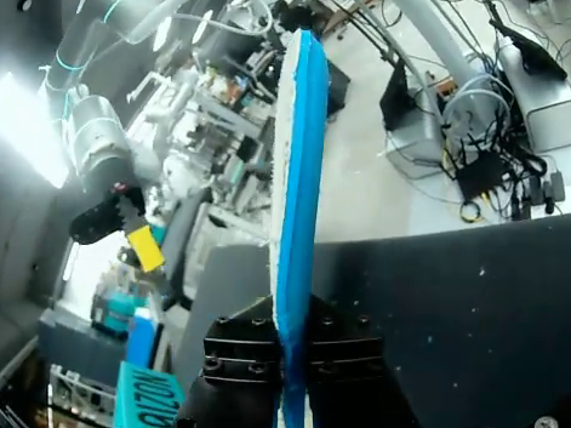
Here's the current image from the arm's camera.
Taking the point at (469, 66) as the closer one, how much farther is the point at (89, 260) (centimetres)?
Answer: 325.9 centimeters
Tell me the distance between the camera and the point at (253, 165). (in centimetres)
Answer: 233.3 centimeters
Say which is more distant from the camera: the point at (508, 207) or the point at (437, 148).
Answer: the point at (437, 148)
Measure the point at (253, 165) to the point at (469, 66), straight line. (in centimetres)
Answer: 197.2 centimeters
